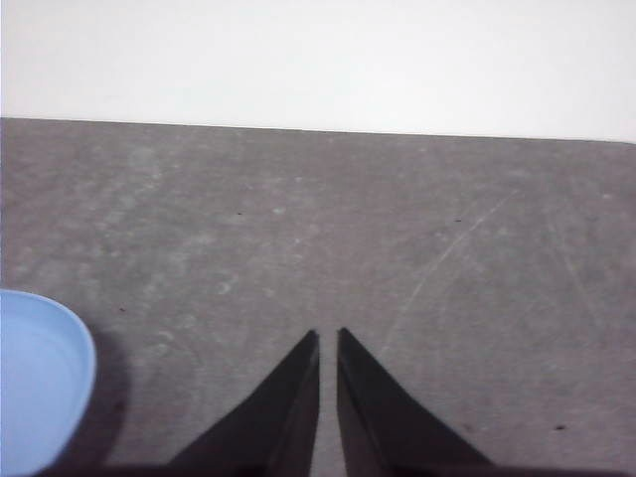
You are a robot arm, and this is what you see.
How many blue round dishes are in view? One
closer to camera: the spot at pixel x=446, y=208 or the blue plate at x=35, y=387? the blue plate at x=35, y=387
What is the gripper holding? Nothing
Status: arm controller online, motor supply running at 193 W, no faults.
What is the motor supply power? 193 W
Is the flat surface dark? Yes, it's dark grey.
